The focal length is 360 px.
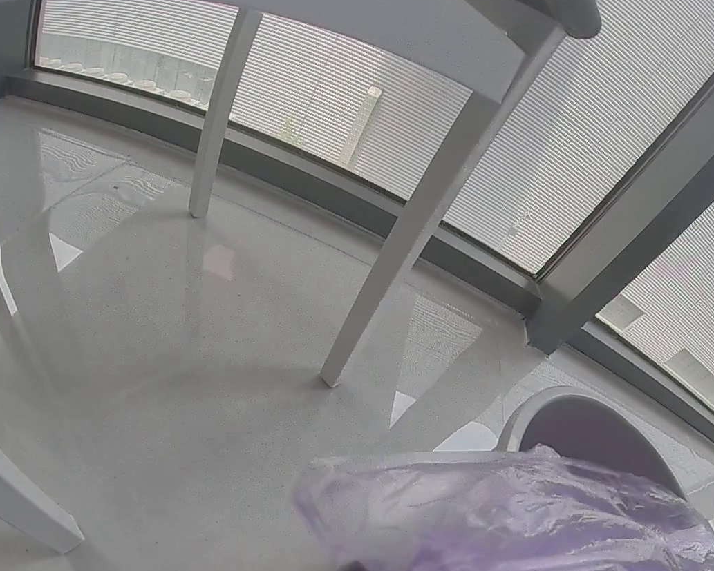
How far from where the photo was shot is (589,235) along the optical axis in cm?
62.2

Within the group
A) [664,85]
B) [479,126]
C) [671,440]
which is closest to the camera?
[479,126]

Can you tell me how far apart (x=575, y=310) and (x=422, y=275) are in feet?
0.993

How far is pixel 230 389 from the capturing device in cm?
37.6

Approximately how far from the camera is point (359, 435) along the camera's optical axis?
1.272 ft

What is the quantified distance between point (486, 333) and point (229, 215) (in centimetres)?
50.0

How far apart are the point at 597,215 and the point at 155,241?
2.532ft

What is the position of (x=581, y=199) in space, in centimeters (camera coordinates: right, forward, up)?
(43.6, 63.9, 19.2)

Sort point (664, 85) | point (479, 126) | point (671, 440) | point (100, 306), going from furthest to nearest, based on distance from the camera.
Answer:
point (671, 440), point (664, 85), point (100, 306), point (479, 126)

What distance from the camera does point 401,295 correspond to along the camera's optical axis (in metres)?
0.624

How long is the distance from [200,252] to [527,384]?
58.0cm

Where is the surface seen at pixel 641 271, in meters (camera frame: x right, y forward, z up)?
(0.495, 0.522, 0.053)

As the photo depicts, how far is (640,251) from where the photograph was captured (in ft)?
1.662

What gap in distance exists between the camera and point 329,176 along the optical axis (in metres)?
0.720

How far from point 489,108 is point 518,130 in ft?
1.544

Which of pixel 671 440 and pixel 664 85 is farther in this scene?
pixel 671 440

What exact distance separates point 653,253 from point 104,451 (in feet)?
2.656

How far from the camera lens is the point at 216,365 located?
39.1cm

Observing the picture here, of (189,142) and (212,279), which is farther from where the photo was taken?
(189,142)

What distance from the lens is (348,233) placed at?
700 millimetres

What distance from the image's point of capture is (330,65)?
63.9 centimetres

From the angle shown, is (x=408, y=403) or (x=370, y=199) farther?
(x=370, y=199)

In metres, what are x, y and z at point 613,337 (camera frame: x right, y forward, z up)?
(0.641, 0.754, -0.102)
